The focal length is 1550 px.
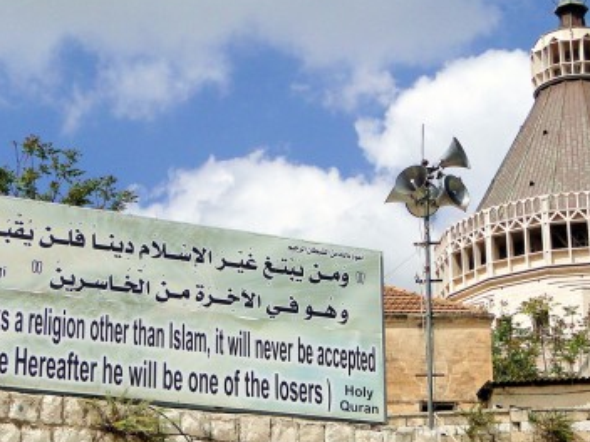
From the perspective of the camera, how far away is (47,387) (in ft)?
38.9

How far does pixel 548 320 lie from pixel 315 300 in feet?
139

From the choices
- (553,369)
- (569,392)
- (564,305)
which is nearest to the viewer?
(569,392)

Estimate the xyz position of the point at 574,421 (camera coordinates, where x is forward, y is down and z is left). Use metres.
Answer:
(20.43, 2.64, -3.68)

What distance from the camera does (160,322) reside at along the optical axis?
40.9 ft

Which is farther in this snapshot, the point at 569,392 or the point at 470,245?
the point at 470,245

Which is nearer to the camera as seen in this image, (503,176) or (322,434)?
(322,434)

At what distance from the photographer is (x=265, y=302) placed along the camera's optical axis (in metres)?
12.9

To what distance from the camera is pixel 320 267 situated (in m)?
13.3

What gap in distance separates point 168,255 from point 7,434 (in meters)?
2.07

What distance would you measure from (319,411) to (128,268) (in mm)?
1985

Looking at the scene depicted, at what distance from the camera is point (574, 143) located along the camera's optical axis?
2887 inches

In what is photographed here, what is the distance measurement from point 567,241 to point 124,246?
200ft

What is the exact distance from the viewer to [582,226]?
7181 centimetres

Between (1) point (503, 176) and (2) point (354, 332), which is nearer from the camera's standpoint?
(2) point (354, 332)

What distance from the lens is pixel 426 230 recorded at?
1549 cm

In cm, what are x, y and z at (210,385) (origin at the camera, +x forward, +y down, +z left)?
(1249, 133, 68)

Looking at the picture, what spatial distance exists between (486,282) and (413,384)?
153ft

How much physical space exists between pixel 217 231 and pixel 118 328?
4.11 feet

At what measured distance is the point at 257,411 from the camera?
12.6m

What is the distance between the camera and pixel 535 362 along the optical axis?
136ft

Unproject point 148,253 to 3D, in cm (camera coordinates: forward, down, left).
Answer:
(1257, 27, 119)

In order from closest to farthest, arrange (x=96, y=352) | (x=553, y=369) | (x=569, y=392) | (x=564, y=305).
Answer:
(x=96, y=352), (x=569, y=392), (x=553, y=369), (x=564, y=305)
